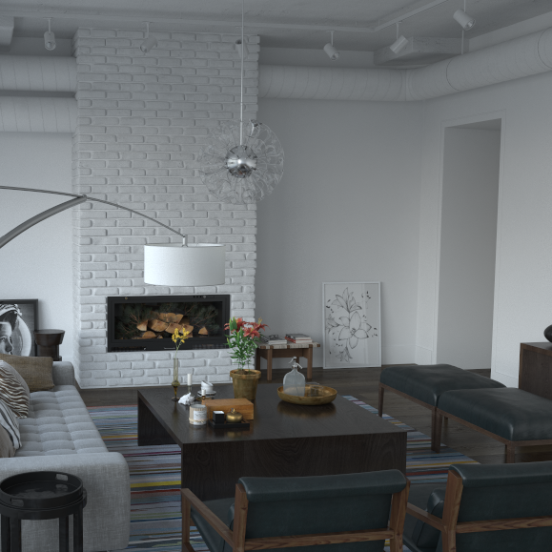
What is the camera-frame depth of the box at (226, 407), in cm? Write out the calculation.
Edge pixels: (202, 403), (252, 403)
Physical size across the view ≈ 30.0 cm
Size in the image = 252 − 202 = 50 px
Focal length ≈ 850 px
Distance from the camera = focal length × physical size ÷ size in the image = 850 × 30.0 ÷ 50 = 510.0 cm
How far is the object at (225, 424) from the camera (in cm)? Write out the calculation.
Edge pixels: (207, 423), (249, 425)
Physical size across the view ≈ 24.4 cm
Size in the image = √((249 − 207)² + (425 − 423)²) = 42 px
Distance from the camera = focal length × physical size ÷ size in the image = 850 × 24.4 ÷ 42 = 493.8 cm
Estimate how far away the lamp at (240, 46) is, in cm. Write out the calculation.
Edge pixels: (239, 37), (240, 57)
Physical size across the view ≈ 16.6 cm
Size in the image = √((240 − 239)² + (57 − 37)²) = 20 px
Distance from the camera = focal length × physical size ÷ size in the image = 850 × 16.6 ÷ 20 = 705.5 cm
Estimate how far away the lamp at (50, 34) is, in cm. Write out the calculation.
Edge pixels: (48, 18), (50, 51)
Physical size across the view ≈ 26.2 cm
Size in the image = √((50 − 48)² + (51 − 18)²) = 33 px
Distance from the camera = focal length × physical size ÷ size in the image = 850 × 26.2 ÷ 33 = 674.8 cm
